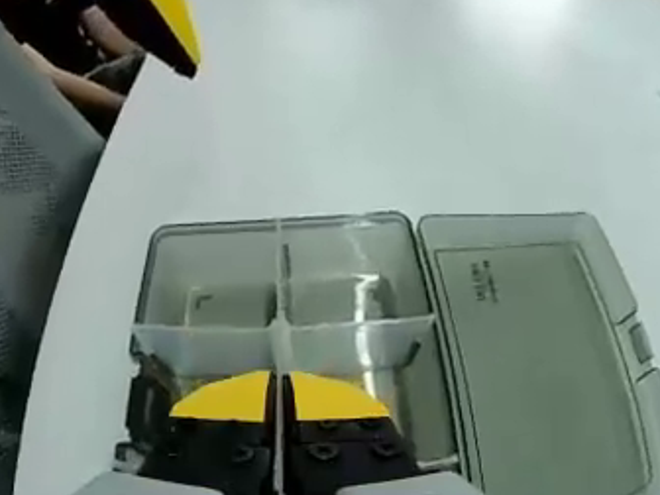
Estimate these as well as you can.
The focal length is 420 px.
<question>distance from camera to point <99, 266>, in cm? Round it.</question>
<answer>22</answer>
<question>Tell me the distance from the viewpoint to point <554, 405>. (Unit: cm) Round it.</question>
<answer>16</answer>
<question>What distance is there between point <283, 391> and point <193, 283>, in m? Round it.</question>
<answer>0.11</answer>
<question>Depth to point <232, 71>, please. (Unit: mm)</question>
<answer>342</answer>
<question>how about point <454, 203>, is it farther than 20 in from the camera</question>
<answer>No</answer>
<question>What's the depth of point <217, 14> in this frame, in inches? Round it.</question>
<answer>17</answer>
